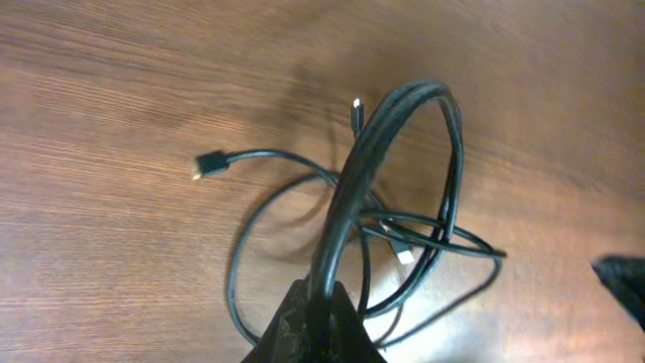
[request] Compare the depth of the point at (x=441, y=61) and the point at (x=568, y=138); which is closer to the camera?
a: the point at (x=568, y=138)
b: the point at (x=441, y=61)
[reply] b
[request] Estimate the true distance between the point at (x=104, y=283) and the point at (x=604, y=320).
a: 68.7 centimetres
b: 8.4 centimetres
c: 17.0 centimetres
d: 34.1 centimetres
[reply] a
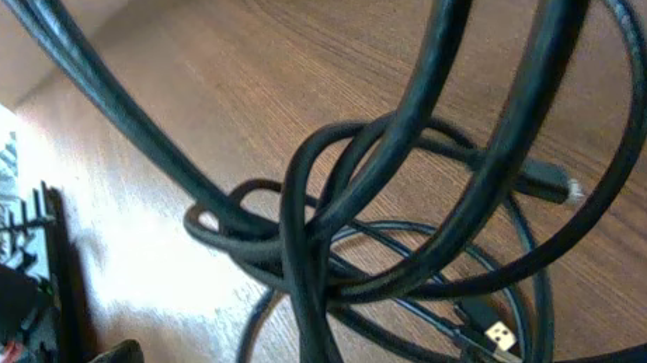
[request] Compare the depth of the point at (x=379, y=217) and the point at (x=421, y=320); which is closer to the camera?
a: the point at (x=379, y=217)
b: the point at (x=421, y=320)
[reply] b
[request] Estimate the true distance between the point at (x=2, y=283) and the point at (x=54, y=245).
a: 9.8 centimetres
b: 4.6 centimetres
c: 2.1 centimetres
d: 1.0 centimetres
[reply] a
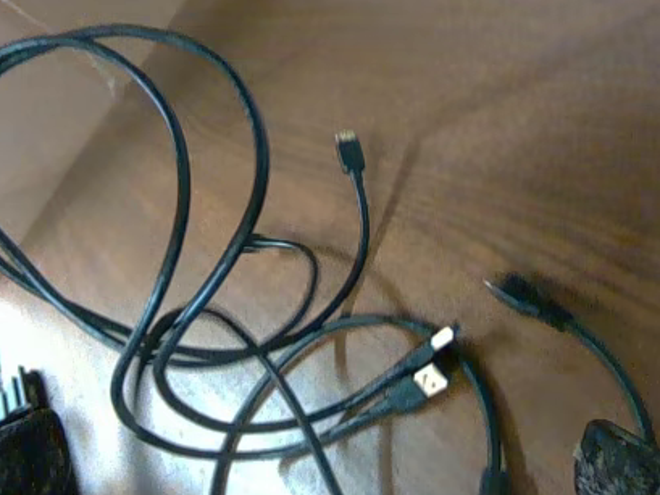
[request] Compare the depth of the point at (x=578, y=344) and the point at (x=205, y=224); which is closer to the camera?
a: the point at (x=578, y=344)
b: the point at (x=205, y=224)
[reply] a
[request] Estimate the true distance between the point at (x=208, y=428) and the point at (x=317, y=260).
a: 24.1 centimetres
b: 43.7 centimetres
c: 13.3 centimetres
[reply] c
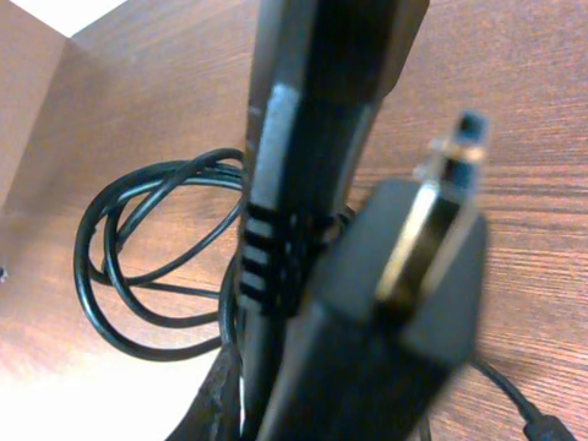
[request] Compare the depth of the point at (x=582, y=326) and the point at (x=36, y=290); which is closer to the camera?
a: the point at (x=36, y=290)
b: the point at (x=582, y=326)
[reply] b
[request] Estimate the true distance between the point at (x=218, y=63) and the point at (x=104, y=123).
a: 16.3 centimetres
b: 6.6 centimetres
c: 25.6 centimetres
d: 10.3 centimetres
[reply] c
